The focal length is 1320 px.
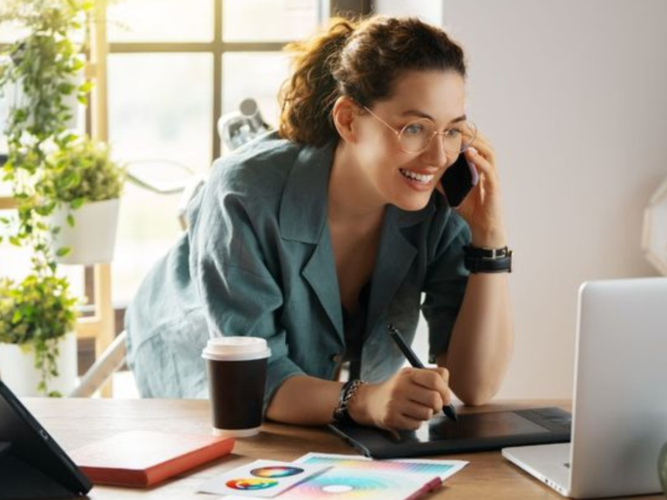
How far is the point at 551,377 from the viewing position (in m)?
3.69

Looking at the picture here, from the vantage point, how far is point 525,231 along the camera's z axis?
11.8ft

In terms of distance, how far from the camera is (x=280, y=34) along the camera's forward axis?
3.80 metres

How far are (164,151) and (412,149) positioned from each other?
1854 mm

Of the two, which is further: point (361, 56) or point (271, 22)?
point (271, 22)

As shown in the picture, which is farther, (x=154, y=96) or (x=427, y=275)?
(x=154, y=96)

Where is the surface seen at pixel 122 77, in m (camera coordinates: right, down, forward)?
(-0.59, -0.48, 3.69)

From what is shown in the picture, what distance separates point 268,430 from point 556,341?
1.93m

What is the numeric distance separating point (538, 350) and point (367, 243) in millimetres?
1500

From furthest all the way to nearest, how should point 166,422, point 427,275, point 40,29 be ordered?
point 40,29 → point 427,275 → point 166,422

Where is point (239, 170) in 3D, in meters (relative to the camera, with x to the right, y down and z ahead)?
(-0.15, -0.13, 2.14)

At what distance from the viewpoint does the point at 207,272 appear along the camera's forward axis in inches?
80.7

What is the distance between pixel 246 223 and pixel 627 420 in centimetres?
79

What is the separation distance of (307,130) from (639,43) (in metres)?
1.69

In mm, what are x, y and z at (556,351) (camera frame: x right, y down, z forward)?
(623, 283, 3675)

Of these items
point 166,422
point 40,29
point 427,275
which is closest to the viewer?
point 166,422

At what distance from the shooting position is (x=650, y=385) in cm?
148

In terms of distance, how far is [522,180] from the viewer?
3577 millimetres

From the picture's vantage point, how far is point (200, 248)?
82.5 inches

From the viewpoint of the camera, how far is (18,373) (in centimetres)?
346

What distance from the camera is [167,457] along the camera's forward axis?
5.28 ft

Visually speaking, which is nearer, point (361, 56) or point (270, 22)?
point (361, 56)

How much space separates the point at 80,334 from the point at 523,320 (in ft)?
4.03
